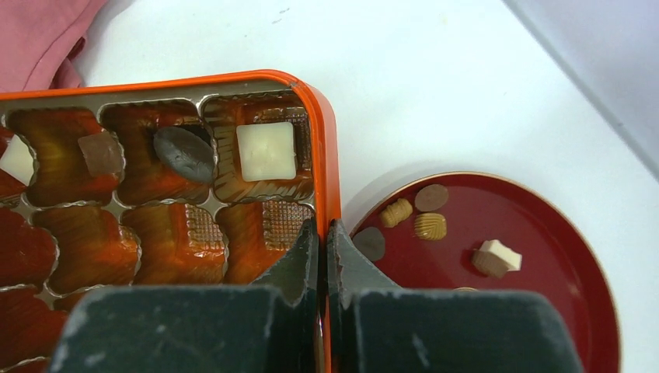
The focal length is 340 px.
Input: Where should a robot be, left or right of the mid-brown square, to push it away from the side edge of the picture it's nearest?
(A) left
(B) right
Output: A
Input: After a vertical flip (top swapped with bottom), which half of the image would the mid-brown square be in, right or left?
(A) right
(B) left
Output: B
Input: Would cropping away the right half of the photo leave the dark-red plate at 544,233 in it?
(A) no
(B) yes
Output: A
